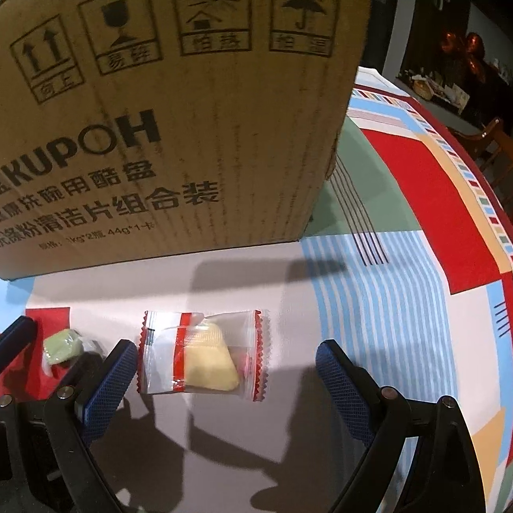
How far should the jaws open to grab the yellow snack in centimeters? 2.1cm
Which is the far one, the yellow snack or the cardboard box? The yellow snack
